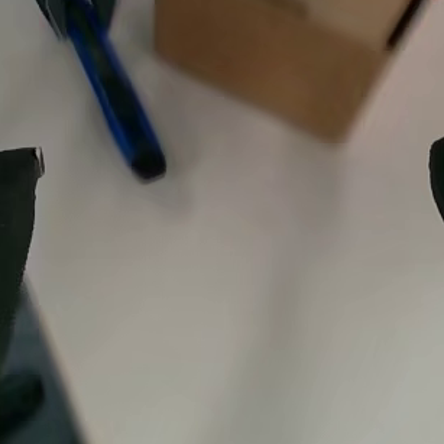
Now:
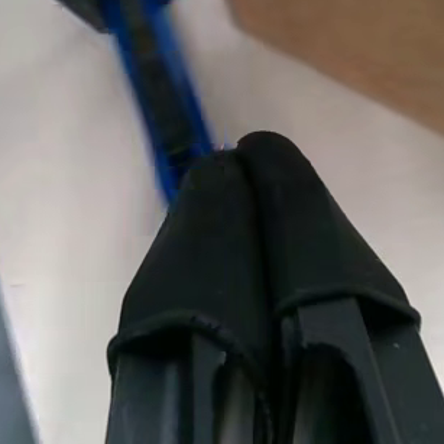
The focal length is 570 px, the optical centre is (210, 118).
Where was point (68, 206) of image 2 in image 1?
[54, 146]
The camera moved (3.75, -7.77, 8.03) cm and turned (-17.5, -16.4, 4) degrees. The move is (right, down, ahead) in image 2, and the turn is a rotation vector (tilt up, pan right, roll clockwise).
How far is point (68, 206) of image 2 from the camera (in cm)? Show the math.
Same point in image 1: (54, 146)
Lens distortion: small
Without the rotation = (54, 146) rotated by (17.5, 16.4, -4) degrees = (216, -25)
Shift in y = -25 - 206 = -231 px
Pixels from centre = -25 - 118 = -143 px
Depth = (focal length · move down - pixels from centre · move ahead) / shift = (570 · (-7.77) - (-143) · 8.03) / (-231) = (-4428.9 - (-1148.29)) / (-231) = -3280.61 / (-231) = 14.2 cm
